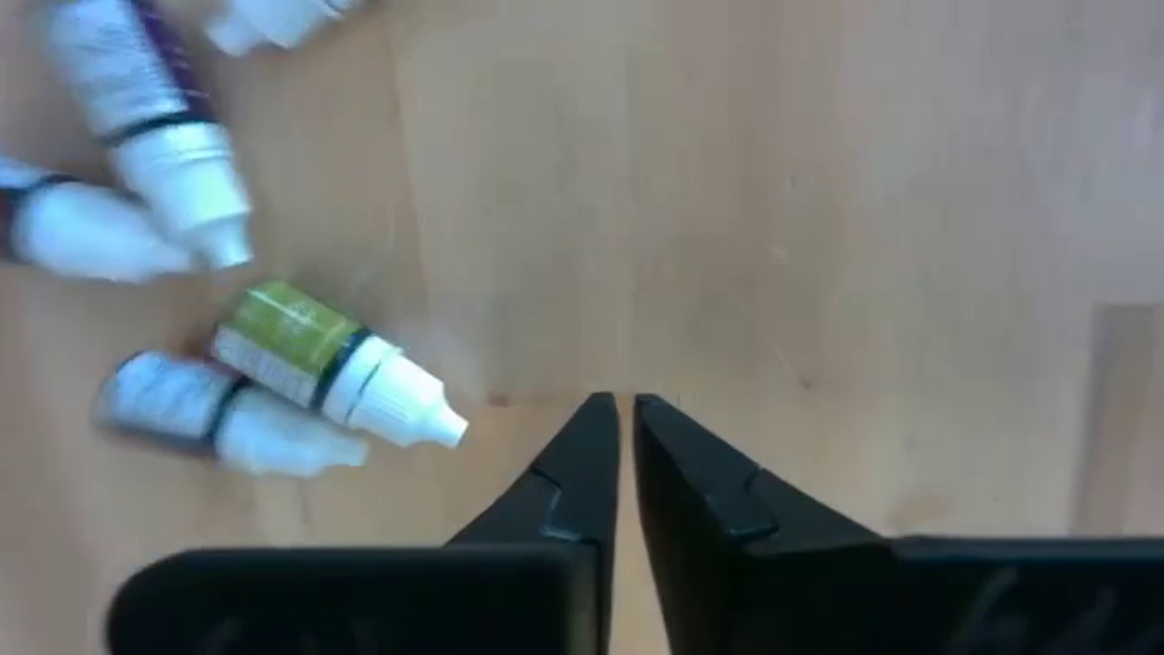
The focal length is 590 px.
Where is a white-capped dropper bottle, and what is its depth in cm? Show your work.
Location: (175, 399)
Edge pixels: (221, 459), (247, 383)
Size in pixels = sqrt((247 - 221)^2 + (459 - 383)^2) = 80 px
Real size ≈ 1.6 cm
Distance from the camera = focal length * real size / size in pixels = 590 * 1.6 / 80 = 11.8 cm
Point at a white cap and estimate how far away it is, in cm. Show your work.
Location: (386, 401)
Edge pixels: (342, 371), (460, 435)
Size in pixels = sqrt((460 - 342)^2 + (435 - 371)^2) = 134 px
Real size ≈ 2.6 cm
Distance from the camera = focal length * real size / size in pixels = 590 * 2.6 / 134 = 11.4 cm
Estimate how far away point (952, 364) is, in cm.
11.8
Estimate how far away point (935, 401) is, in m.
0.120
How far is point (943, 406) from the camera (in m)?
0.121
